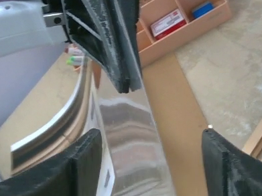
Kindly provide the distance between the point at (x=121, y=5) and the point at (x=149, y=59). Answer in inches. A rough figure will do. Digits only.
17
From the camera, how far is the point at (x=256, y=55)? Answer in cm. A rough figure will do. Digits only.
50
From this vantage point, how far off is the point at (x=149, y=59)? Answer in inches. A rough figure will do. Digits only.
24
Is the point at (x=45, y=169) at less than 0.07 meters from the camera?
nope
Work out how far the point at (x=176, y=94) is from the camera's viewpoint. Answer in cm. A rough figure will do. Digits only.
55
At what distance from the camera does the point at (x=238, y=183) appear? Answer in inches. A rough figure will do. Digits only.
3
